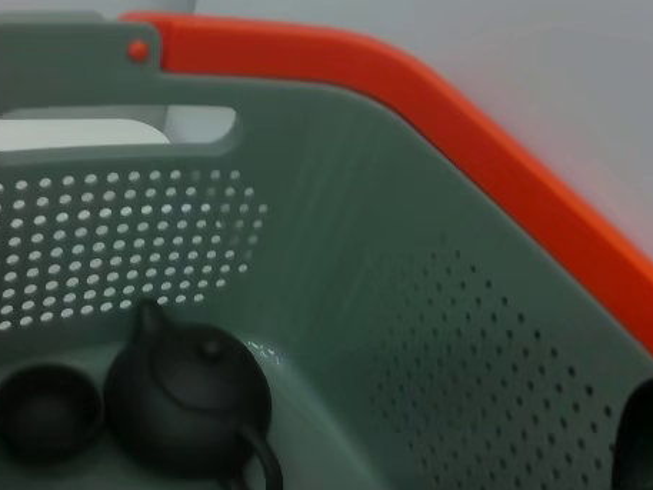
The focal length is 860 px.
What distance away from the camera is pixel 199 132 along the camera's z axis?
0.618m

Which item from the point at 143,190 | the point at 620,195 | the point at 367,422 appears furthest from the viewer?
the point at 367,422

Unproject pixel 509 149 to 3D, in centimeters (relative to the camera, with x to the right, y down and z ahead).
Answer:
(7.5, -3.9, 36.0)

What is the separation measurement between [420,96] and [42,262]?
7.40 inches

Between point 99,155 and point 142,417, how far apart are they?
0.391ft

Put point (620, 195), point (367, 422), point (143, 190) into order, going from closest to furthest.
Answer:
point (620, 195)
point (143, 190)
point (367, 422)

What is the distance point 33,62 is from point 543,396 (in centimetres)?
24.1

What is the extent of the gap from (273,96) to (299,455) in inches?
7.28

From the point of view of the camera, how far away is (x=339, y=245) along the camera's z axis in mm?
449

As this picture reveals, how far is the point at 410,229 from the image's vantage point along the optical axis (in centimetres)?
40.9

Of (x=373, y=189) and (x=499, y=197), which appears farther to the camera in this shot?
(x=373, y=189)

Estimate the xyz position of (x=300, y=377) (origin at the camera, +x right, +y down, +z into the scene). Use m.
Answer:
(-0.015, 0.075, 0.488)

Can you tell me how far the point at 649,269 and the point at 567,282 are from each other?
3.2 centimetres

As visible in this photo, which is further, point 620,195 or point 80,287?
point 80,287

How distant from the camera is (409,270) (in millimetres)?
415

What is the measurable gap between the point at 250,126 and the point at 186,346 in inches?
4.20

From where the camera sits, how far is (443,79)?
388 mm

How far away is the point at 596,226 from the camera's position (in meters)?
0.336

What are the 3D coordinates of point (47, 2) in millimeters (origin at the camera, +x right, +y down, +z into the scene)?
(-183, -160, 562)

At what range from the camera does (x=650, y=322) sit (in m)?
0.325

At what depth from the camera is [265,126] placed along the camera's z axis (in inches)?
15.78

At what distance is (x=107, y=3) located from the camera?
58.4 centimetres
